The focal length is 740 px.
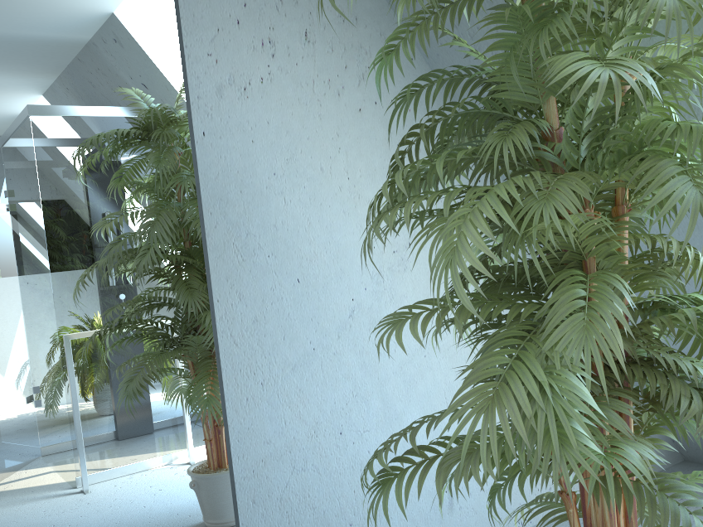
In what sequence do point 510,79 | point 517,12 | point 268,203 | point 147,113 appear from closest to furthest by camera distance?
1. point 517,12
2. point 510,79
3. point 147,113
4. point 268,203

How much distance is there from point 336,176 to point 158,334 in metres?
0.76

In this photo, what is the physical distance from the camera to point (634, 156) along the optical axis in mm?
1326

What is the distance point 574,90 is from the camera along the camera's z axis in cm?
135

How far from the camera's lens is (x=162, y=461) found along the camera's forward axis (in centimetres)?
208

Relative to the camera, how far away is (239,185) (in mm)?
2231

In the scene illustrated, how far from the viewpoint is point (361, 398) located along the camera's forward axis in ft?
7.99

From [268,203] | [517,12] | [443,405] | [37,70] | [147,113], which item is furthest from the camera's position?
[443,405]

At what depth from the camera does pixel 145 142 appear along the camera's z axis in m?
2.10

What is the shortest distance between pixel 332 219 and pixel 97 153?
0.75 metres

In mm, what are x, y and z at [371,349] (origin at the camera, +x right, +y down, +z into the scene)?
(68, 289, 2466)

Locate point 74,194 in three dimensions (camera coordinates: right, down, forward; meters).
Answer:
(-0.74, -0.18, 1.99)

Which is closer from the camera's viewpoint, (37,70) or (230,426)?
(37,70)

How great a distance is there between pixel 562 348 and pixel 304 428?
1290mm

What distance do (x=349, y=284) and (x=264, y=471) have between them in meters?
0.65

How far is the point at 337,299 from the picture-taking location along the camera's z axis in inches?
94.5

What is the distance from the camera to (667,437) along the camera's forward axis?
3.34 m

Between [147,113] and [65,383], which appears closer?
[65,383]

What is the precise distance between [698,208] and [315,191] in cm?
146

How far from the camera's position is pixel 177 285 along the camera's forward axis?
2129mm

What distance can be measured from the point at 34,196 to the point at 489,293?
1225mm

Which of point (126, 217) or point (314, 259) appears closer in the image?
point (126, 217)

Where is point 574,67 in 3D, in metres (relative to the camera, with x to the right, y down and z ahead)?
(0.32, -0.29, 1.07)
